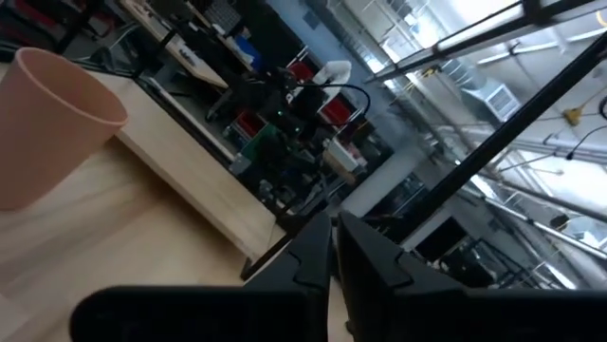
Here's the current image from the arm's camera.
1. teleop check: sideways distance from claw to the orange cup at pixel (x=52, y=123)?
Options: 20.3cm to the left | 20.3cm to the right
20.3cm to the left
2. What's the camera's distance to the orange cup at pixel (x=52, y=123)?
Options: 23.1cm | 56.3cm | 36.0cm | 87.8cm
23.1cm
